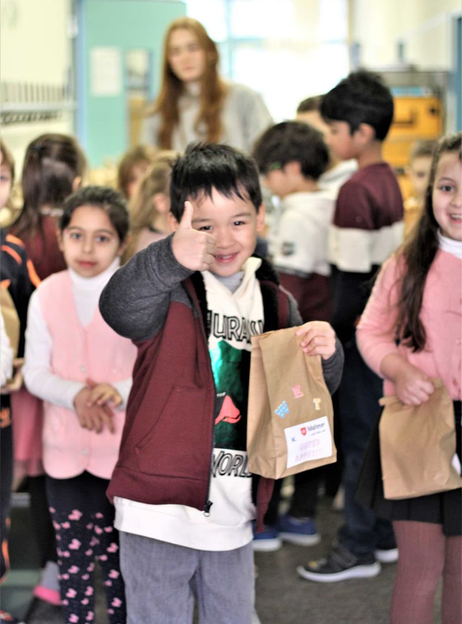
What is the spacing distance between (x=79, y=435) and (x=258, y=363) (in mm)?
712

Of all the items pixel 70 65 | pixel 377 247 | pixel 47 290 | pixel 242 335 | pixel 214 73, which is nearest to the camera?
pixel 242 335

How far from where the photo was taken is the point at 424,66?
7125mm

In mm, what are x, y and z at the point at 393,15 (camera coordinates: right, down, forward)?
(1715, -3129, 8680)

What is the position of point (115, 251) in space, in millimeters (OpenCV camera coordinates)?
(-324, -170, 2299)

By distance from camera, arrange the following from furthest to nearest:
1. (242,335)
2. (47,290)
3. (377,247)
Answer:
(377,247) → (47,290) → (242,335)

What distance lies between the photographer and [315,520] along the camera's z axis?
329 cm

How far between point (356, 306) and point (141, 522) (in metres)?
1.29

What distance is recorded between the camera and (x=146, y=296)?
153cm

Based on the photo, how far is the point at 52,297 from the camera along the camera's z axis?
2.21 m

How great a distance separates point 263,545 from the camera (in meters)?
3.01

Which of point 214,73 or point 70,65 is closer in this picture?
point 214,73

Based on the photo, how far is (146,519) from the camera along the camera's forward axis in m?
1.66

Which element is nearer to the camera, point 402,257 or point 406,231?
point 402,257

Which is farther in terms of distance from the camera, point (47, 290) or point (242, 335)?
point (47, 290)

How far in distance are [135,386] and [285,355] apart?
1.04 feet

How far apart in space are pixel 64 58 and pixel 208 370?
4960mm

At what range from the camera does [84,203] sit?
2.28 m

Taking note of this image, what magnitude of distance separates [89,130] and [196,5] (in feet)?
16.6

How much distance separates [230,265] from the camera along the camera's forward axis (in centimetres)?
175

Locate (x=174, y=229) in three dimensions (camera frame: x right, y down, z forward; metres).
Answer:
(-0.12, -0.18, 1.79)

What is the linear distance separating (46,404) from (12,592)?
80 cm

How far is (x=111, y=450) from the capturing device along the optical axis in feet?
6.92
